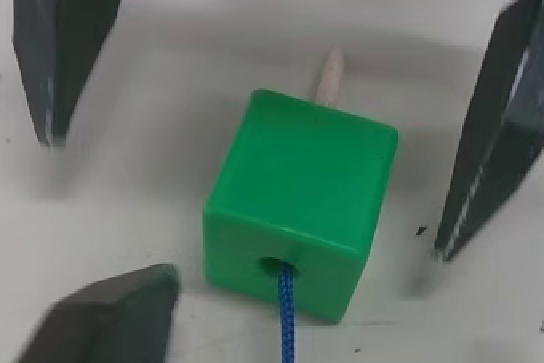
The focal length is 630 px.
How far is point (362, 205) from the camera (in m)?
0.11
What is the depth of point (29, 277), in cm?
12.1
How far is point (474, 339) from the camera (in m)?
0.13
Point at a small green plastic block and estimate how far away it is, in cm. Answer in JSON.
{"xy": [298, 192], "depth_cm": 10.8}
